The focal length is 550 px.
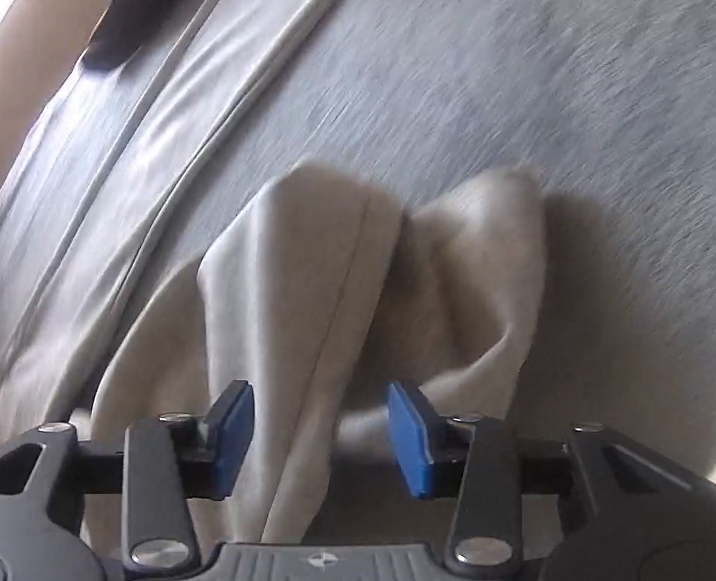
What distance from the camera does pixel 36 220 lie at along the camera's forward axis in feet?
2.110

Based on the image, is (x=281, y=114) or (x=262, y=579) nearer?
(x=262, y=579)

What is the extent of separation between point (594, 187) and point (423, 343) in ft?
0.311

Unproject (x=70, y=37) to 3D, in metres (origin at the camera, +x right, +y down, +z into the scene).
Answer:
(-0.786, -0.693, 1.253)

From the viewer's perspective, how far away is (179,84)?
0.462 meters

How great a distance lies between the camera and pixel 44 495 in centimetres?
6.3

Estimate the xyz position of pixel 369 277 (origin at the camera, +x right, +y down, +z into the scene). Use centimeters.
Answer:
(0.4, -0.5, 21.3)

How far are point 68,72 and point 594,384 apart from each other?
1563 millimetres

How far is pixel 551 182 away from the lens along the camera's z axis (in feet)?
0.726

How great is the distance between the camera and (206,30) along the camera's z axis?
473 mm

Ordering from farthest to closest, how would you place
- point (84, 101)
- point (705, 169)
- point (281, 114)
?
point (84, 101) → point (281, 114) → point (705, 169)

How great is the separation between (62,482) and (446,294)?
173mm

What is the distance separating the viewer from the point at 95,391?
40.1cm

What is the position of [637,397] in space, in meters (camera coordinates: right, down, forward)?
(0.101, 0.039, 0.178)

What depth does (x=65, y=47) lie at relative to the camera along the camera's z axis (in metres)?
1.264

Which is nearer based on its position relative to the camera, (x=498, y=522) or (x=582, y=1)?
(x=498, y=522)

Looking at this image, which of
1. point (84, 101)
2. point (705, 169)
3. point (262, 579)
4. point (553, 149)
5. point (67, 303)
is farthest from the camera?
point (84, 101)

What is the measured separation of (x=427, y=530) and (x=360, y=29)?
0.957 ft

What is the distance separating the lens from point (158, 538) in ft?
0.192

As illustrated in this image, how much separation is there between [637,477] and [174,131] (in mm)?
445

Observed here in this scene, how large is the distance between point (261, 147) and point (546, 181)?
202 mm

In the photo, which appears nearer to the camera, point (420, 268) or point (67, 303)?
point (420, 268)

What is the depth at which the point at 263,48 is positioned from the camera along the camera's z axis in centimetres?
39.0
